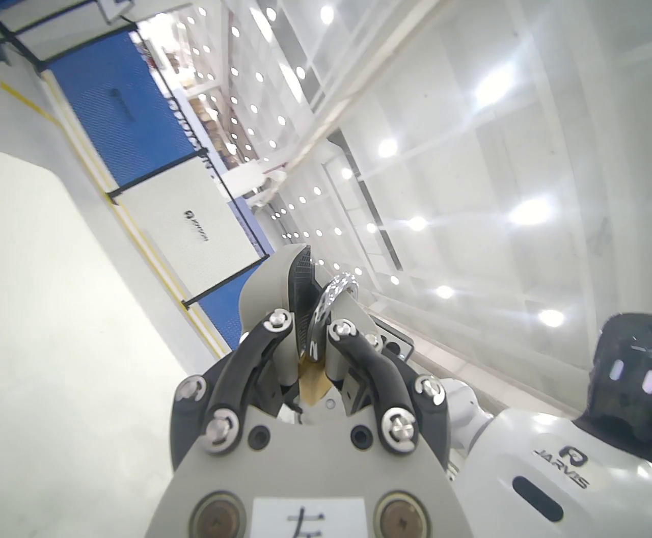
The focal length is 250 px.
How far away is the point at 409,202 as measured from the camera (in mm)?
5147

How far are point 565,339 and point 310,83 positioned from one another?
707.2 centimetres

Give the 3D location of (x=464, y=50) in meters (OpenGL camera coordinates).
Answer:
(1.992, 2.951, -3.045)

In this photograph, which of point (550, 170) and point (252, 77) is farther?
point (252, 77)

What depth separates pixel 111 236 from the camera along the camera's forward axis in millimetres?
2077

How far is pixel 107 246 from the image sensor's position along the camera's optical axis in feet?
6.319

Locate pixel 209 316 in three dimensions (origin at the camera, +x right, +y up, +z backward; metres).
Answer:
(-1.261, -0.563, -2.842)

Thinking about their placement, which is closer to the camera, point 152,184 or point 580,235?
point 152,184

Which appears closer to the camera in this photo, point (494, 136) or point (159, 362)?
point (159, 362)

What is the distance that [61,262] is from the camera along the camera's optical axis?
355mm

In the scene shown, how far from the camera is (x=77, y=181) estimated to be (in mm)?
1946

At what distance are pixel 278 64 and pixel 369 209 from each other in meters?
4.017

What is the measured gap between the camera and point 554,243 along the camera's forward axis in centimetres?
343.2

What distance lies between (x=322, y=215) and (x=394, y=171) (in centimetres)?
330.2

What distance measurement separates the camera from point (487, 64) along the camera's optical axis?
2942 mm

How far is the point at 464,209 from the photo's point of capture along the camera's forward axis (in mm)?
4284

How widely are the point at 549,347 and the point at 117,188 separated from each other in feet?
23.313

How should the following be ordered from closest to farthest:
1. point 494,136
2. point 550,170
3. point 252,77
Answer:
point 550,170 < point 494,136 < point 252,77

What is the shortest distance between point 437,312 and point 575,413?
10.814 ft

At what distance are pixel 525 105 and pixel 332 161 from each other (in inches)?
166.86

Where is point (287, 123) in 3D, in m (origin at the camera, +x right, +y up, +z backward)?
(-0.811, 4.028, -6.659)

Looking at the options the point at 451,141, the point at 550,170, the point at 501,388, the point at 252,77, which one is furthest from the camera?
the point at 252,77

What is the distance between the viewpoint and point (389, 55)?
3716 mm
